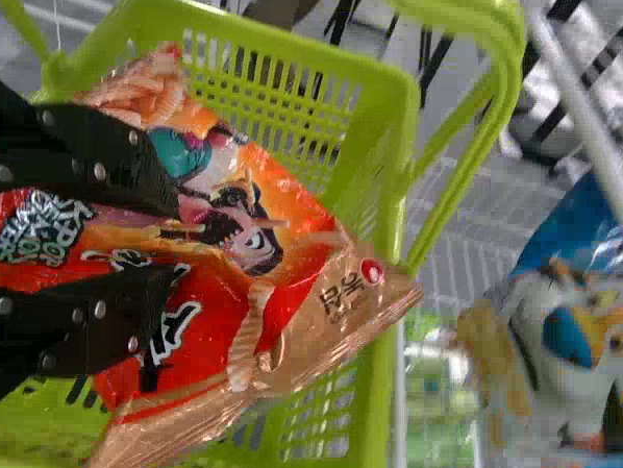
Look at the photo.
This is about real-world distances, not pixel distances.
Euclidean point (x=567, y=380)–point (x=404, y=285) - 8.9in
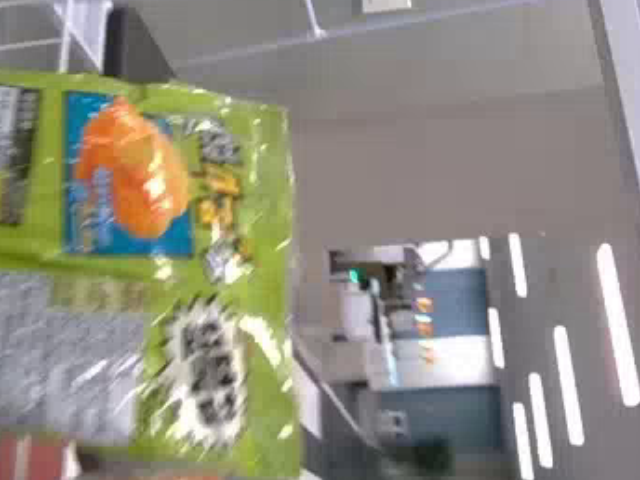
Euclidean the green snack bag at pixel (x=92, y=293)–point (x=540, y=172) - 71.6in
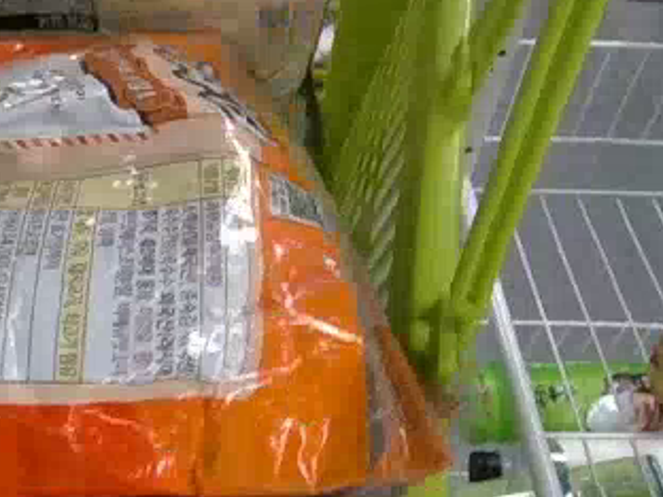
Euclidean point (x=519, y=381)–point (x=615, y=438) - 10.2in
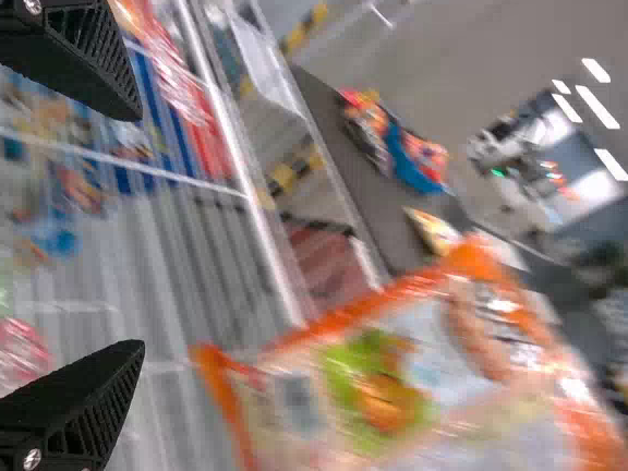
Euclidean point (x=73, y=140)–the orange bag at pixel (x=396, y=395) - 15.4in
